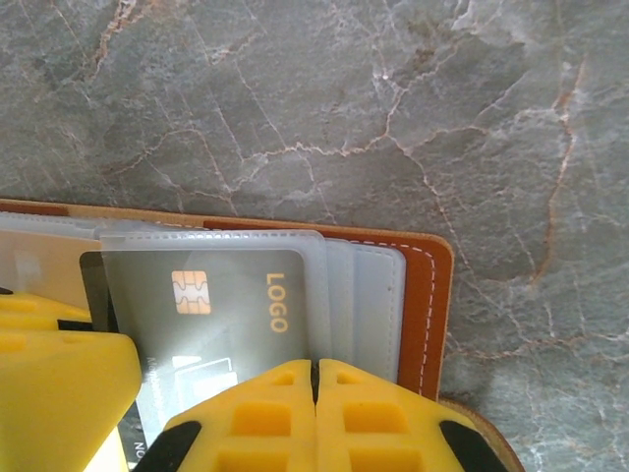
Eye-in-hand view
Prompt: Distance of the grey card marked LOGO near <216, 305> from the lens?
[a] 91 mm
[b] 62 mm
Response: [a]

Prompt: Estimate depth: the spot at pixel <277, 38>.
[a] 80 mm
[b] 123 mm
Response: [a]

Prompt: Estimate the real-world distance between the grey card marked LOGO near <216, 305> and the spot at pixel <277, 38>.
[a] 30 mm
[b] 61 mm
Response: [b]

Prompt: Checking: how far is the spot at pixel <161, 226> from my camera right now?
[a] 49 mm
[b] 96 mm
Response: [b]

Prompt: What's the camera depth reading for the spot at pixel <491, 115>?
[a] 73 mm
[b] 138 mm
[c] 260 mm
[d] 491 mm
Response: [a]

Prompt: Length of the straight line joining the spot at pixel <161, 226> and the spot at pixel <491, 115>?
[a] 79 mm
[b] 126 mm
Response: [a]

